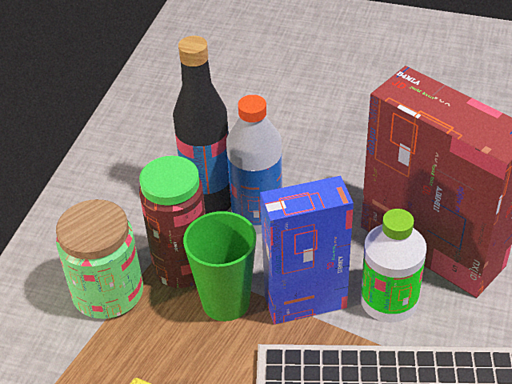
Find the depth of the bottle @ column 253, row 158. Measure in centimeters.
97.0

Find the depth of the cup @ column 222, row 247. Measure in centimeters.
96.7

Find the depth of the box @ column 306, row 248. Measure in centimeters.
88.9

